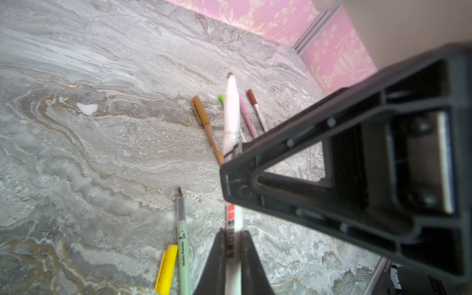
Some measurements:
Relative to my fingers, the yellow cap @ (166, 268) is on my left.
The gap from the gripper tips to the brown-capped pen @ (257, 109) is around 32.2 cm.
In the gripper's forward direction, the gap from the tips to the capped tan pen @ (206, 128) measures 20.7 cm.
If you compare the pale green pen @ (183, 245) and the white pen @ (231, 115), the one nearest the gripper jaws is the white pen.
